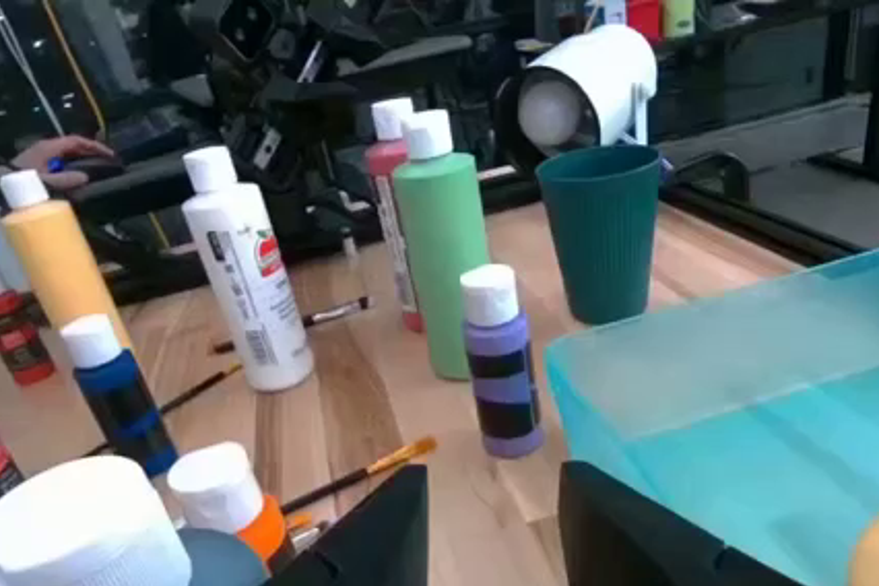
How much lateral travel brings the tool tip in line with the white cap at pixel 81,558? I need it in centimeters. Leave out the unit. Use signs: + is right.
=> -6.3
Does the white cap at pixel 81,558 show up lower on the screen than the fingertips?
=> yes
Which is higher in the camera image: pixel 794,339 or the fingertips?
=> pixel 794,339
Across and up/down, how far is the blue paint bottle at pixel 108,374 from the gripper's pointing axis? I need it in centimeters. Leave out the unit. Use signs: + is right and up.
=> (-19.6, -7.7)
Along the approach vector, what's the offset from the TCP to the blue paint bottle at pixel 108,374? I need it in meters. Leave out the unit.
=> 0.249
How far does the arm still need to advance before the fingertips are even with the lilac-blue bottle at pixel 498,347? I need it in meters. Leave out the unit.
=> 0.212
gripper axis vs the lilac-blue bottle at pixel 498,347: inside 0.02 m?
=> no
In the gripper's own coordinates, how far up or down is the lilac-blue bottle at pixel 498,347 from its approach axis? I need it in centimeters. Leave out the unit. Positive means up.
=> -4.8
